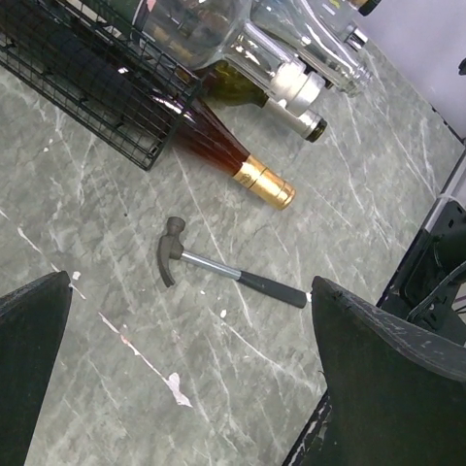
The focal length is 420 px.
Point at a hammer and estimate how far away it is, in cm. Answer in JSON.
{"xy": [288, 295], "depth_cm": 43.4}
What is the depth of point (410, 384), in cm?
7.9
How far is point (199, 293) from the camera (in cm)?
40.5
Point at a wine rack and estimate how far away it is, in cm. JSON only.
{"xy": [100, 112], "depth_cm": 40.5}
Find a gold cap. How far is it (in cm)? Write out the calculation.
Pixel: (254, 175)
Edge pixels: (242, 166), (290, 202)
Apparent span = √((290 - 242)² + (202 - 166)²) = 60 px
Physical span ≈ 6.1 cm
Distance from the camera = focal length × physical span / apparent span = 420 × 6.1 / 60 = 42.7 cm
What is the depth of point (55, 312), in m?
0.135
